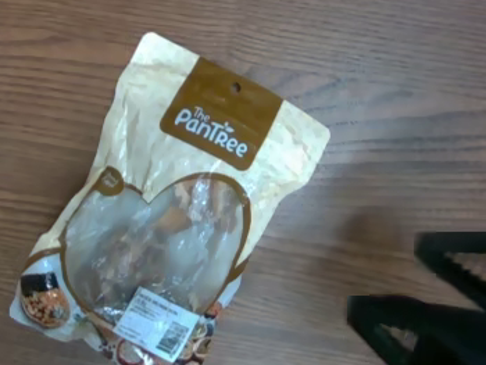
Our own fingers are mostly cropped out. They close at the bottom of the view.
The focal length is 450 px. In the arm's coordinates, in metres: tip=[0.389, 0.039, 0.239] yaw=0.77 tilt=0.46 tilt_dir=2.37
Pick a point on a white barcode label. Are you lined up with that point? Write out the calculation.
White barcode label: at (156, 324)
Spot straight below the gripper: (196, 241)
Offset right in the picture: about -0.027 m
Offset up in the picture: about -0.057 m
Picture right, in the arm's axes = (cos(yaw), sin(yaw)) = (cos(0.77), sin(0.77)) = (0.718, 0.696)
Picture up, in the arm's axes = (-sin(yaw), cos(yaw)) = (-0.696, 0.718)
Move = offset right * picture right + offset up * picture up = -0.027 * (0.718, 0.696) + (-0.057) * (-0.696, 0.718) = (0.020, -0.060) m
Goal = tip + move = (0.389, 0.039) + (0.020, -0.060) = (0.409, -0.021) m
Length of the move = sqrt(0.020^2 + (-0.060)^2) = 0.063 m
Lined up (within 0.02 m)? 0.063 >= 0.02, so no
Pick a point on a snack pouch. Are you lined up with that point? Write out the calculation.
Snack pouch: at (211, 147)
Spot straight below the gripper: (196, 241)
Offset right in the picture: about 0.009 m
Offset up in the picture: about 0.064 m
Picture right, in the arm's axes = (cos(yaw), sin(yaw)) = (cos(0.77), sin(0.77)) = (0.718, 0.696)
Picture up, in the arm's axes = (-sin(yaw), cos(yaw)) = (-0.696, 0.718)
Move = offset right * picture right + offset up * picture up = 0.009 * (0.718, 0.696) + 0.064 * (-0.696, 0.718) = (-0.038, 0.052) m
Goal = tip + move = (0.389, 0.039) + (-0.038, 0.052) = (0.351, 0.091) m
Length of the move = sqrt((-0.038)^2 + 0.052^2) = 0.064 m
Lined up (within 0.02 m)? 0.064 >= 0.02, so no
